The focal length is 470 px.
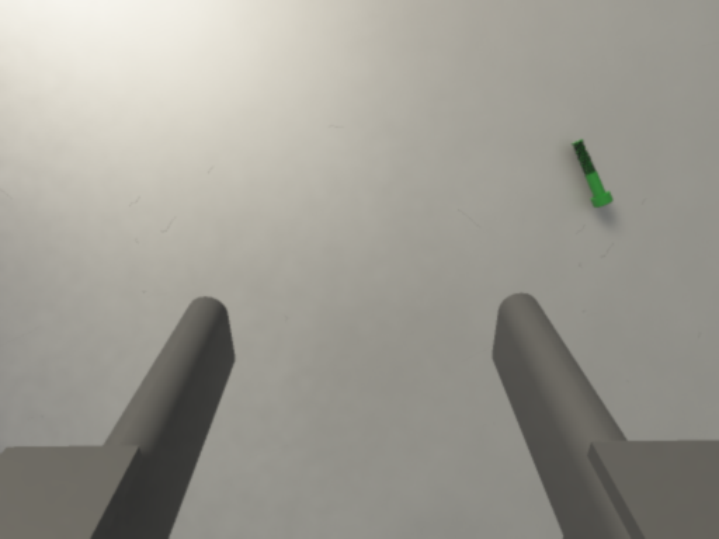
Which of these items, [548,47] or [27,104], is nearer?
[27,104]

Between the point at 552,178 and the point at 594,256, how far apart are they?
0.045 metres

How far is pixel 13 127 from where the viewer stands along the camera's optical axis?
20.4cm

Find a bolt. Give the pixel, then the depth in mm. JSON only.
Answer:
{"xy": [591, 176], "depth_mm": 226}

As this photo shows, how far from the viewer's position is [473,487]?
0.236 meters

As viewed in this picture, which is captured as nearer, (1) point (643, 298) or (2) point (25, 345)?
(2) point (25, 345)

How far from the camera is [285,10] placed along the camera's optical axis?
213 mm

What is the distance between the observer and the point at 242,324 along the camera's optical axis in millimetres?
220

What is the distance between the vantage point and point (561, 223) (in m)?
0.233

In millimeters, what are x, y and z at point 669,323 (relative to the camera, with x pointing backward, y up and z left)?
(-242, -28, -160)

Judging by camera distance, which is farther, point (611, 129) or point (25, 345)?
point (611, 129)

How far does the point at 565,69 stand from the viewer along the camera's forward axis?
0.228 m

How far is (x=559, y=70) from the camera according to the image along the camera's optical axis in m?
0.228

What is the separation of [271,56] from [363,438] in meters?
0.185

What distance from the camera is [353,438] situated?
8.99 inches

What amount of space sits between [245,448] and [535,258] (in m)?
0.168

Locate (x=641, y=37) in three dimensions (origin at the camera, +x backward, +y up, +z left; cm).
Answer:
(-23.1, 11.5, -13.9)

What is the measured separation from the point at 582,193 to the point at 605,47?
0.236 feet
